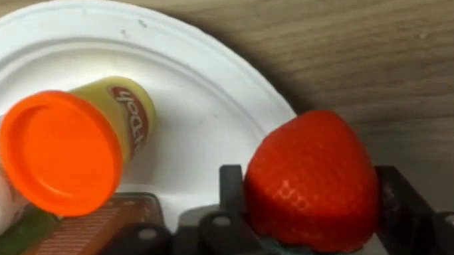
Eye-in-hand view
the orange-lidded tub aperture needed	6 centimeters
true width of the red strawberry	4 centimeters
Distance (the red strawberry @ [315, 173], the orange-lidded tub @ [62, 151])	10 centimeters
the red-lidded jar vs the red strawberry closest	the red strawberry
